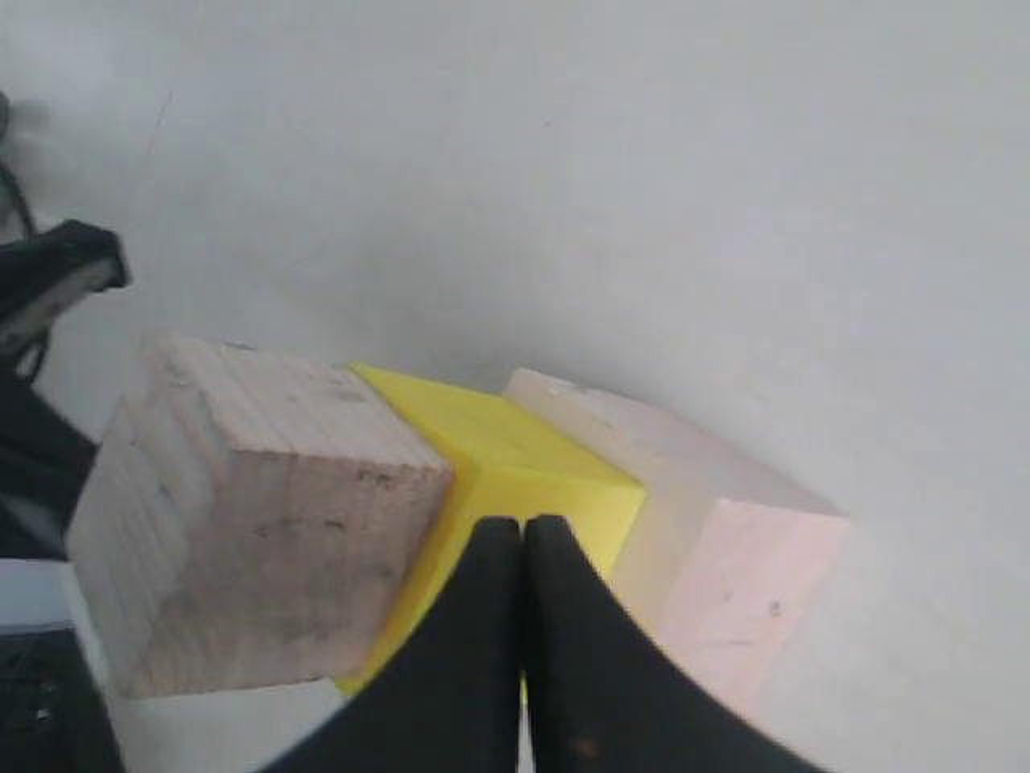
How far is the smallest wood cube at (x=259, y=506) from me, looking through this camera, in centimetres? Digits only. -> 13.4
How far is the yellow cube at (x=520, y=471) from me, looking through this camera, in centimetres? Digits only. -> 16.8
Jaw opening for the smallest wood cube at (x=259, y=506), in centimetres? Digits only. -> 6.5
